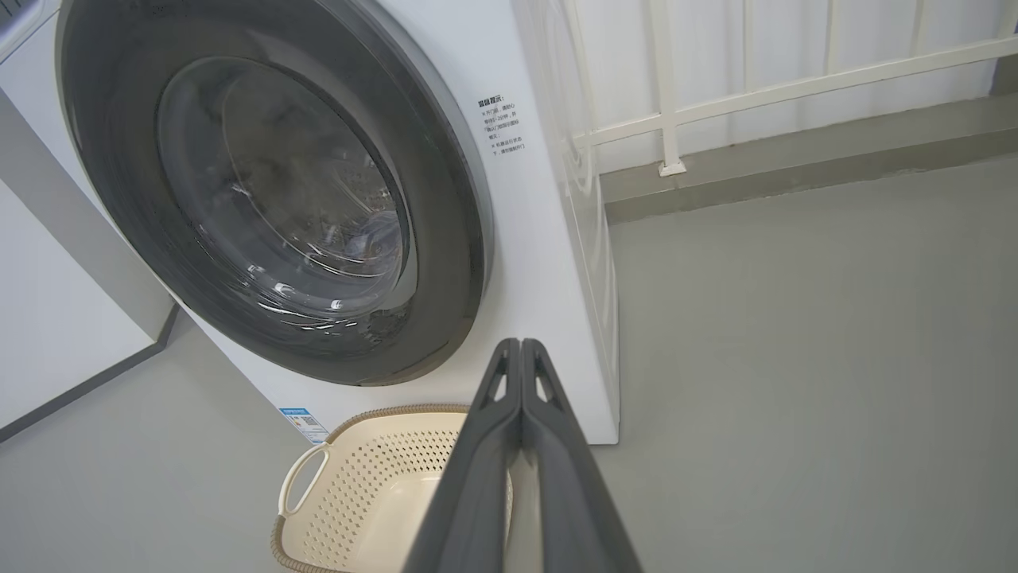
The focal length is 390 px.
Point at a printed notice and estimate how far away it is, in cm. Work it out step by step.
Location: (499, 118)
Edges: (494, 96), (508, 154)
Apparent size = √((508 − 494)² + (154 − 96)²) = 60 px
Real size ≈ 4.6 cm
Distance from the camera = focal length × real size ÷ apparent size = 390 × 4.6 ÷ 60 = 29.9 cm
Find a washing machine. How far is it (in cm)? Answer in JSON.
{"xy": [440, 201], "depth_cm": 32.5}
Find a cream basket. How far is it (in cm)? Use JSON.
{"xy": [347, 530], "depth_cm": 54.8}
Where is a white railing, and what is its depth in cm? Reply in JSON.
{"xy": [920, 62], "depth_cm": 84.8}
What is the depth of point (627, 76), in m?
1.009
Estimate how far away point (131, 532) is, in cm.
70.1
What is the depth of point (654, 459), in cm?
52.3
